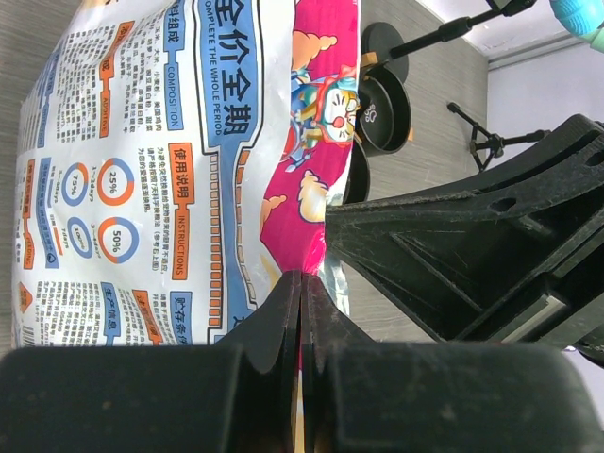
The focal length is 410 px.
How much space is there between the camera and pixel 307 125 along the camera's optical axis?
0.169 metres

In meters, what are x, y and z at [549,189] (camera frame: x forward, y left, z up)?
(0.138, -0.085, 0.013)

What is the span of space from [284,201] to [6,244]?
0.964 feet

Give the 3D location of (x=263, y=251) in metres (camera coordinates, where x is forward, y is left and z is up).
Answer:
(0.170, 0.016, -0.010)

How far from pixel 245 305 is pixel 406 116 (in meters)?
0.529

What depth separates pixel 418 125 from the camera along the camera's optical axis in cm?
73.8

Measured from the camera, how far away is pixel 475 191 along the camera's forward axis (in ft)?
0.534

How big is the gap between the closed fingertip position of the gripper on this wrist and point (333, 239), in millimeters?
38

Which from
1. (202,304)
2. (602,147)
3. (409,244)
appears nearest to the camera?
(602,147)

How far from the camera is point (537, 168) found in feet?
0.504

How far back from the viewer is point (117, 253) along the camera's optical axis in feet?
0.709

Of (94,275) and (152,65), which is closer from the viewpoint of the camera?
(152,65)

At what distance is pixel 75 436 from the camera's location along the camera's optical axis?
0.030 meters

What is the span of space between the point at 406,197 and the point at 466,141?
0.760 meters

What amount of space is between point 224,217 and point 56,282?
12.9 cm

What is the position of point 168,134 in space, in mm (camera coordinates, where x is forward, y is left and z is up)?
(199, 65, 45)

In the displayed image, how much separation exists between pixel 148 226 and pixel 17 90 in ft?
0.794

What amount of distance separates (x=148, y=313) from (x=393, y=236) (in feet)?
0.428

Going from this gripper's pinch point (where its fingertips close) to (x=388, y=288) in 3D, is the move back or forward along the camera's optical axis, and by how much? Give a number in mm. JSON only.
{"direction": "forward", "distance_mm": 33}

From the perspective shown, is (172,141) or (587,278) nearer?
(587,278)

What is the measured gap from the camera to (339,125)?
164 millimetres

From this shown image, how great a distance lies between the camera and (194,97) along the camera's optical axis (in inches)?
7.64

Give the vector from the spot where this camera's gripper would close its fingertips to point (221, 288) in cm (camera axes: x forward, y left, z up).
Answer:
(4.0, 3.6, -1.0)

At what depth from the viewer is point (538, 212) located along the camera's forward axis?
14.5cm

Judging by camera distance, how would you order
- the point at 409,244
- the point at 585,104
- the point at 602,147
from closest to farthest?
the point at 602,147
the point at 409,244
the point at 585,104

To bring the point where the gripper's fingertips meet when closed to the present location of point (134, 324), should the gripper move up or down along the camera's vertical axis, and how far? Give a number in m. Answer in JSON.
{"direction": "down", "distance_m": 0.034}

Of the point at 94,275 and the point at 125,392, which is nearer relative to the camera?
the point at 125,392
